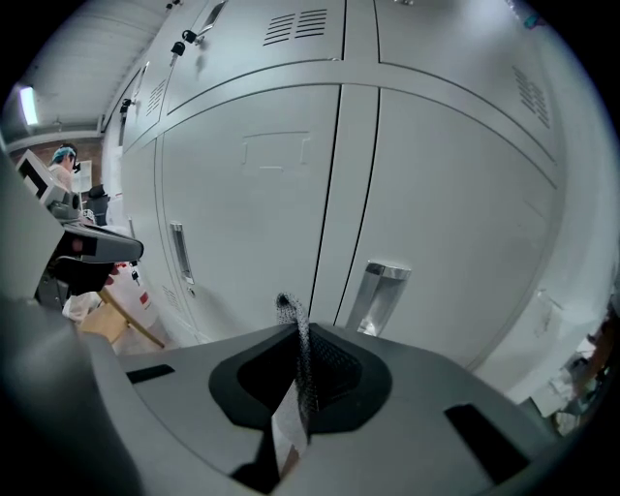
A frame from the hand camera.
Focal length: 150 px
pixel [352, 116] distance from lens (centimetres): 9.2
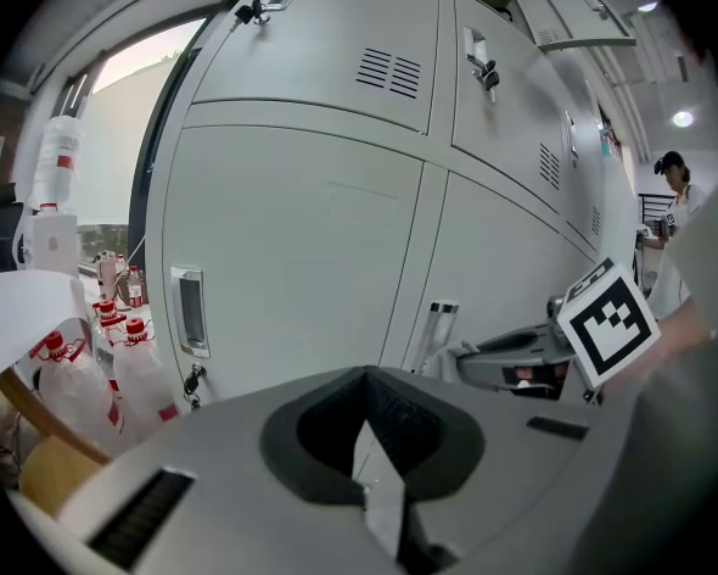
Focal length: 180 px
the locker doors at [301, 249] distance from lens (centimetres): 16.3
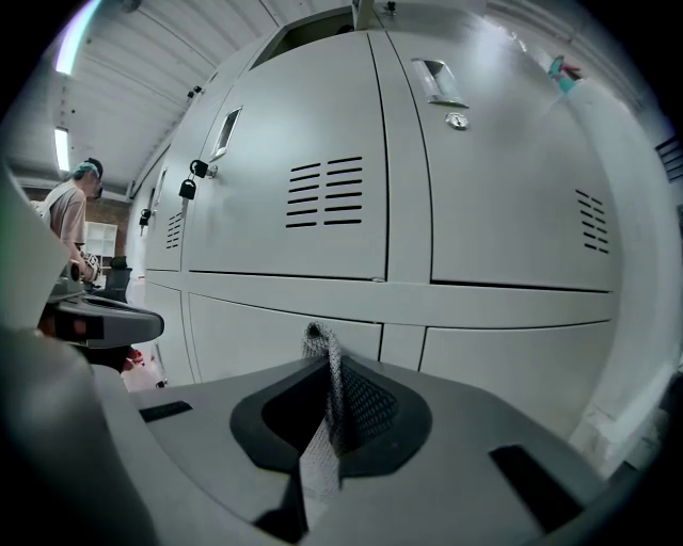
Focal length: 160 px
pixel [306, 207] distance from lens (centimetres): 13.2
